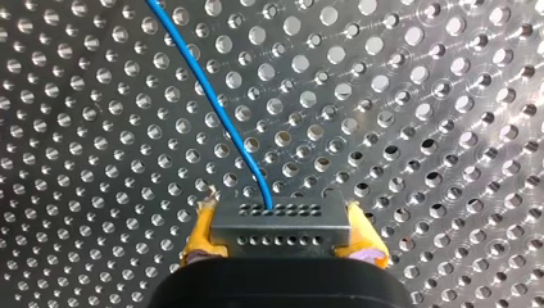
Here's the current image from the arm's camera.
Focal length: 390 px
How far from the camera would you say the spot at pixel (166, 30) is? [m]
0.222 metres from the camera.
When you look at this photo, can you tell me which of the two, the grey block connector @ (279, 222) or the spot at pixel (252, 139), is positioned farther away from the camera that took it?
The spot at pixel (252, 139).
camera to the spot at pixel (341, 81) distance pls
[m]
Estimated at 0.214 metres.
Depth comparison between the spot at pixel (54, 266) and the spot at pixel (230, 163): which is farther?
The spot at pixel (54, 266) is further away.
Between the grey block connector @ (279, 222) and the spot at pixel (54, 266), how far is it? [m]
Close to 0.261 metres.
